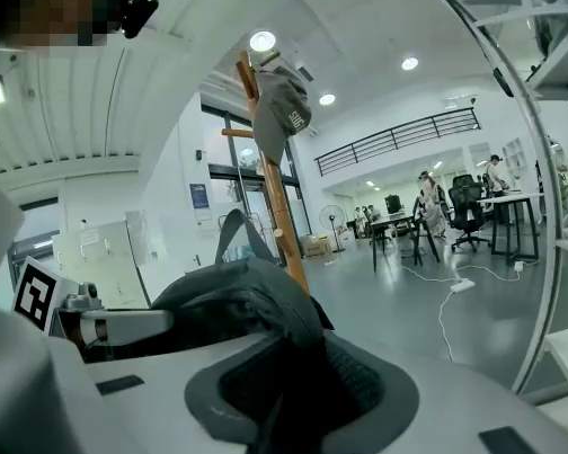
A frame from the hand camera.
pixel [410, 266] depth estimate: 204cm.
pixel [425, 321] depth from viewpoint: 91cm.
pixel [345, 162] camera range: 572cm.
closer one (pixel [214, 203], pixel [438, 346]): Pixel [438, 346].
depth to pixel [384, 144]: 475cm.
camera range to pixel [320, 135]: 611cm.
